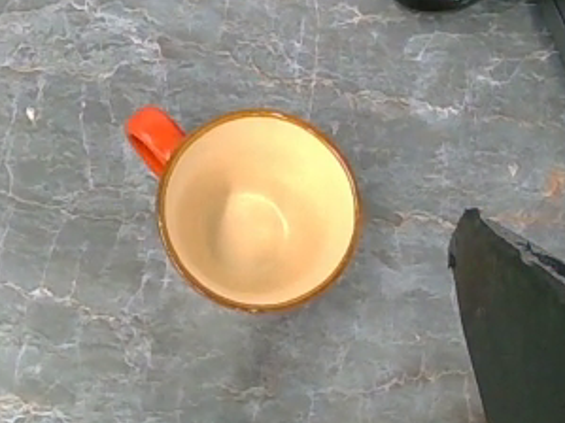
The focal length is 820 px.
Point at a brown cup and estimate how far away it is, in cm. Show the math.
Position in the image: (259, 206)
Edges: (225, 116), (292, 306)
Size in the image = √((292 − 225)² + (306 − 116)²) = 201 px
Real size ≈ 6.3 cm
Depth = focal length × real size / size in the image = 820 × 6.3 / 201 = 25.7 cm
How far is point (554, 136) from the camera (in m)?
0.330
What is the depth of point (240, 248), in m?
0.253
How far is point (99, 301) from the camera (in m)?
0.299
